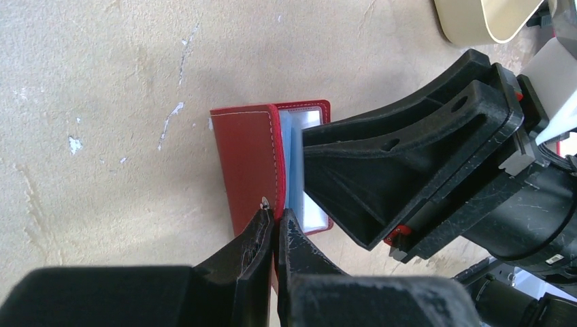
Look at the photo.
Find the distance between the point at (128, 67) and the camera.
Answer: Approximately 15.2 cm.
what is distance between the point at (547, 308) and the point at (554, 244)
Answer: Close to 32.3 cm.
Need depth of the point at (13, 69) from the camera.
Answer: 12.9 cm or so.
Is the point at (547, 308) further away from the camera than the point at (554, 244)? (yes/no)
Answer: yes
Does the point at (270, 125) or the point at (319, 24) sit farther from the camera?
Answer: The point at (319, 24) is further away.
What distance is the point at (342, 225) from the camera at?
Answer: The point at (342, 225) sits about 16.8 cm away.
